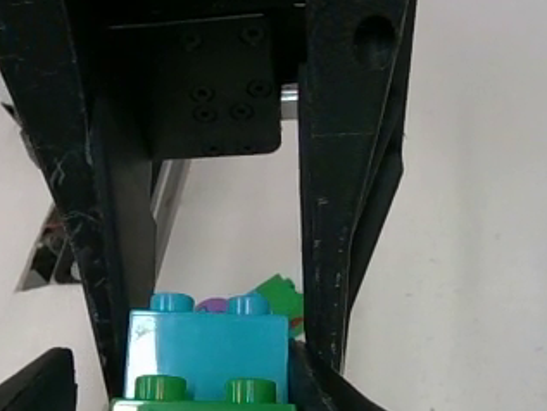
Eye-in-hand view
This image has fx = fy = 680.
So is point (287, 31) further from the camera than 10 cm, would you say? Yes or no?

Yes

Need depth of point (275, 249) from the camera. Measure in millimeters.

534

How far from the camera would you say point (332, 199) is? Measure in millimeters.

139

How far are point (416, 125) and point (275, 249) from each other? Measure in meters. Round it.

0.16

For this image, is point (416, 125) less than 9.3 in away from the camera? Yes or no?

No

